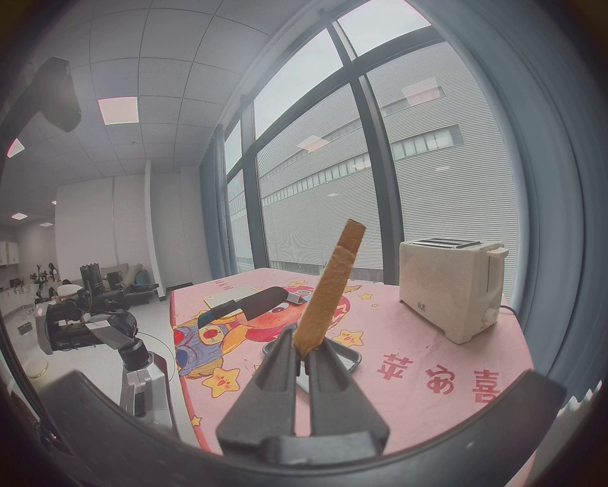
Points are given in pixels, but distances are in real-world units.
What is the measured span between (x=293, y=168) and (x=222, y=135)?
183.8 centimetres

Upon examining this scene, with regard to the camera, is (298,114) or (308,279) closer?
(308,279)

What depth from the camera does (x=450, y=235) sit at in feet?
1.888

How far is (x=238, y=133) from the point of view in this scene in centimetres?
200.2

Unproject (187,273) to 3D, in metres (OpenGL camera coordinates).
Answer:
(-2.665, -0.705, -3.261)

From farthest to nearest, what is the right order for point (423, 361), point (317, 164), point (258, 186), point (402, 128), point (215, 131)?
point (215, 131), point (258, 186), point (317, 164), point (402, 128), point (423, 361)

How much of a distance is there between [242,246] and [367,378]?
2.221m

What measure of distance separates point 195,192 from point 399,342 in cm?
430.1

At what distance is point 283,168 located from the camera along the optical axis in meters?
1.435

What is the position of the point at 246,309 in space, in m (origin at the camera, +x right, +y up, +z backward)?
(-0.152, -0.177, -0.404)

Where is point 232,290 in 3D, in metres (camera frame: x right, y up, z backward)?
(-0.309, -0.206, -0.670)

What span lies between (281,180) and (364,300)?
4.353ft

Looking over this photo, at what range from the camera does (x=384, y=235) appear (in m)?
0.758

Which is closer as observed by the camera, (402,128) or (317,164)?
(402,128)

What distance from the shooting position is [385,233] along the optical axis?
752 mm

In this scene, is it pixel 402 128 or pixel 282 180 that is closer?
pixel 402 128

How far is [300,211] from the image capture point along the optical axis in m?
1.330

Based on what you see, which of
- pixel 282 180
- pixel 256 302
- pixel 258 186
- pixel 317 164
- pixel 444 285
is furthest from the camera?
pixel 258 186

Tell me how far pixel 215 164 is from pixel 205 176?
0.902 m

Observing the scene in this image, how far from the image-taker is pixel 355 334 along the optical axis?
0.299 m

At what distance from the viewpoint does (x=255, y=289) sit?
0.647 metres

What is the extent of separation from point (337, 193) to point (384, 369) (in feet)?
3.233

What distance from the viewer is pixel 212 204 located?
95.68 inches
